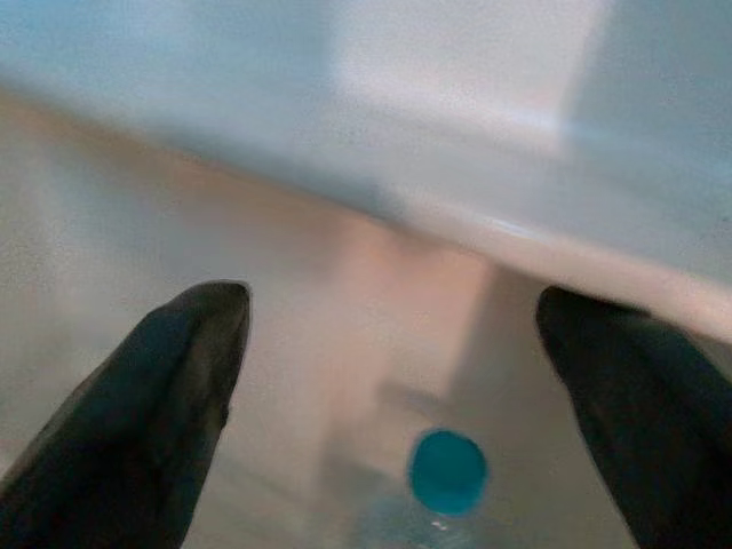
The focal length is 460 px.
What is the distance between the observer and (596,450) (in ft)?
0.250

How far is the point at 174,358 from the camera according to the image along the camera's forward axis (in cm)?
6.5

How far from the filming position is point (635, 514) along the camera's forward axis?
0.069m

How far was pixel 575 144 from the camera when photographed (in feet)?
0.411

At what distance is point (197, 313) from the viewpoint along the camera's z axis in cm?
7.6

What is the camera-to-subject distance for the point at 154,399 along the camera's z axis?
0.059 metres

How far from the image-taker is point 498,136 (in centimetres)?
12.8

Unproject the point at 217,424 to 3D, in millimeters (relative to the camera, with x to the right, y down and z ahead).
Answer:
(-25, 26, 79)

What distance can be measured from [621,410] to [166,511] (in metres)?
0.069

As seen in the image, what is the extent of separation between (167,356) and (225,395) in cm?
2.0

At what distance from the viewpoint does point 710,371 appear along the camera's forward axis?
2.53 inches

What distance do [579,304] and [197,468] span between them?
6.9cm

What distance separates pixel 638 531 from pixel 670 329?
0.031 metres

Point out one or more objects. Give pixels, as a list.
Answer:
- bottle [446,472]

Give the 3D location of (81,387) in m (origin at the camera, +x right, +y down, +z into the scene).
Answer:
(-0.039, 0.015, 0.063)
